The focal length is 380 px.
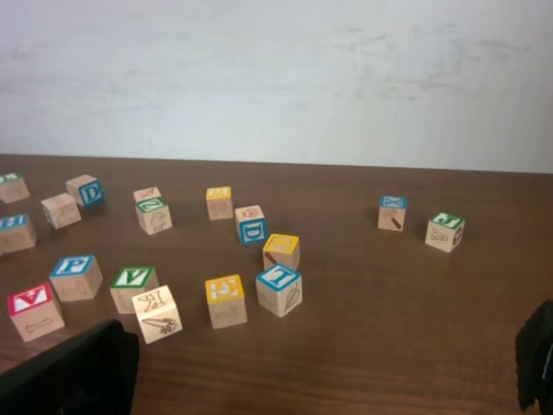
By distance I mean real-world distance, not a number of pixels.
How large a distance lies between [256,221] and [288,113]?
247mm

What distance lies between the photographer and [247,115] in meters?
0.627

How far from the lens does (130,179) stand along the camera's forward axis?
24.73 inches

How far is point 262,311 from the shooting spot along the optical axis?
34.5 centimetres

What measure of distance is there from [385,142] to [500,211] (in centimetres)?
20.9

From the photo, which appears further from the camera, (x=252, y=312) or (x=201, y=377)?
(x=252, y=312)

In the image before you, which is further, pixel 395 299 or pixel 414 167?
pixel 414 167

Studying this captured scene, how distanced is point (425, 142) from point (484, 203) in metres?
0.145

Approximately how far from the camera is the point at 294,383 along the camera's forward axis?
0.279 m

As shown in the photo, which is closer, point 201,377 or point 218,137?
point 201,377

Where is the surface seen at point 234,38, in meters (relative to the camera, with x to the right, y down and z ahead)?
(-0.063, -0.256, 0.570)

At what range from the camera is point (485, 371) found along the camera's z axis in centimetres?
27.3

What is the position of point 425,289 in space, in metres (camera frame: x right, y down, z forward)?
(0.147, 0.081, 0.357)

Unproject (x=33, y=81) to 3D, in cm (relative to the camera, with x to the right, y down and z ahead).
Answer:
(-41.1, -21.5, 66.8)

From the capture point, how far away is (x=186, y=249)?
1.452 feet

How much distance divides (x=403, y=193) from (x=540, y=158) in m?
0.251

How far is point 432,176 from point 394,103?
0.132 metres

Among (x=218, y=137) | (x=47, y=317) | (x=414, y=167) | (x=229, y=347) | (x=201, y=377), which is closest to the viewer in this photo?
(x=201, y=377)

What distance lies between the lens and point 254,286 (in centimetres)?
37.7

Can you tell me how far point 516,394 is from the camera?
25.5cm

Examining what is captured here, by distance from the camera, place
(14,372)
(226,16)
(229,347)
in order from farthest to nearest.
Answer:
(226,16) → (229,347) → (14,372)

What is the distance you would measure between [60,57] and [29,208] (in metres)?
0.261

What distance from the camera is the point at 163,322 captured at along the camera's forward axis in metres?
0.318
